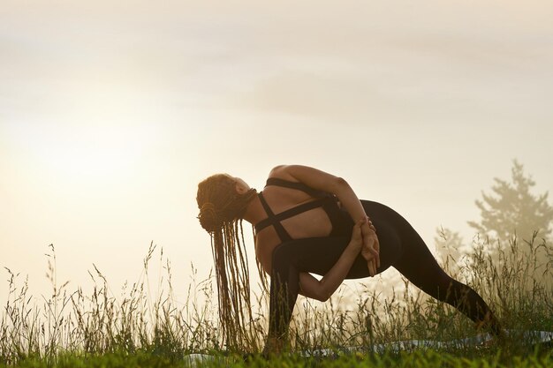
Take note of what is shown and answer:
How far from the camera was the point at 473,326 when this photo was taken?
22.0 ft

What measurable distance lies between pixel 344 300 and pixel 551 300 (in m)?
2.70

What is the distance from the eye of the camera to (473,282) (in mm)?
7688

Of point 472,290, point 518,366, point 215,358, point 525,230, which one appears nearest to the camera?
point 518,366

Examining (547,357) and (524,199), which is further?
(524,199)

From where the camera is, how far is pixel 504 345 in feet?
18.9

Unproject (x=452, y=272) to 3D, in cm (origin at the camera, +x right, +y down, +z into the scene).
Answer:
(188, 94, 825)

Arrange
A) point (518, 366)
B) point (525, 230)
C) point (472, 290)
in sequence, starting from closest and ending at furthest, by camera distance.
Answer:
point (518, 366), point (472, 290), point (525, 230)

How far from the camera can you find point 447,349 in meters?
6.05

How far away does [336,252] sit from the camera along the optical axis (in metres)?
6.37

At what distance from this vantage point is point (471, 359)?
5.70 meters

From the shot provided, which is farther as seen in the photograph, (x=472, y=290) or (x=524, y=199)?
(x=524, y=199)

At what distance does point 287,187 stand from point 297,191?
3.7 inches

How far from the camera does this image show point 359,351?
240 inches

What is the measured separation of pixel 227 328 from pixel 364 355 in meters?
1.50

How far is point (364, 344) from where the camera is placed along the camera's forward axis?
19.9ft

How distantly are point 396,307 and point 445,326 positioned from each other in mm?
490

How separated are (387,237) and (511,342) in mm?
1329

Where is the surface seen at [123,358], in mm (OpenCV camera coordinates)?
(-1114, 1271, 5629)

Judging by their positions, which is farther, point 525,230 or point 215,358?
point 525,230

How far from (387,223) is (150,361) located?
2.66 m

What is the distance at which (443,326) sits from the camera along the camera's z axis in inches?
242

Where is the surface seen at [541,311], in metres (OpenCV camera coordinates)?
(2.78, 1.34, 8.12)
